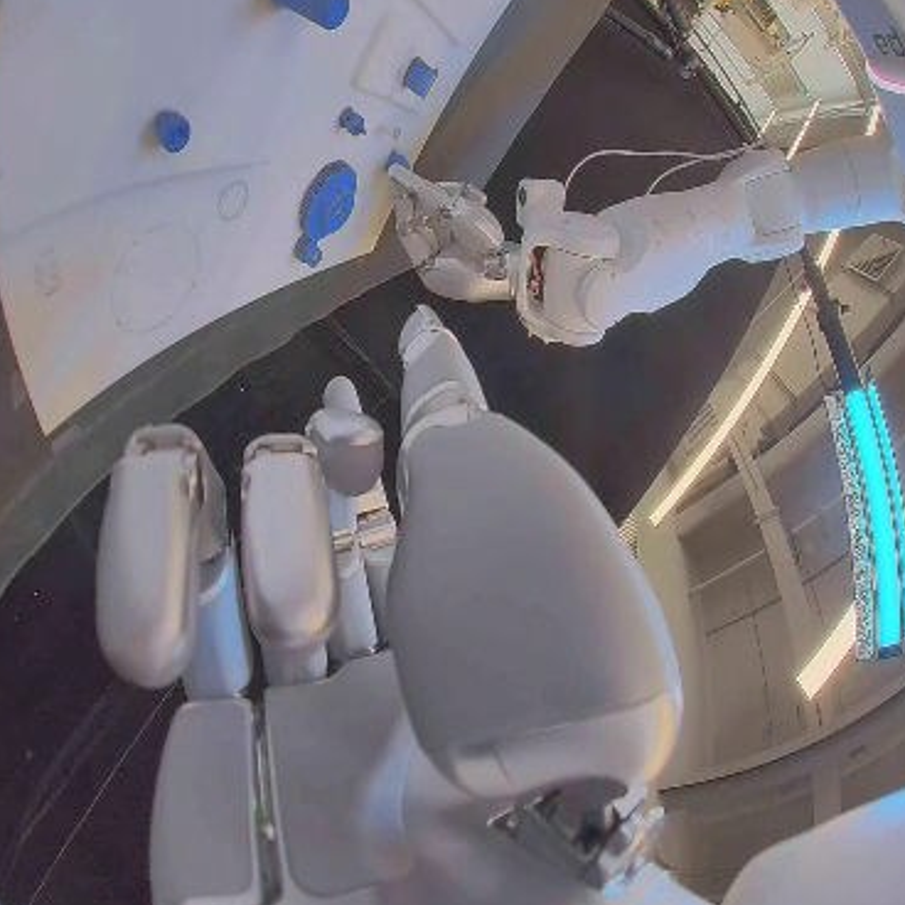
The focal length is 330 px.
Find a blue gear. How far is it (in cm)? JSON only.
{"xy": [325, 205], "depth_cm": 23.5}
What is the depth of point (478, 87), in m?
0.314
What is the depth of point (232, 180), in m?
0.153
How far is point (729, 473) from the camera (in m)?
2.021
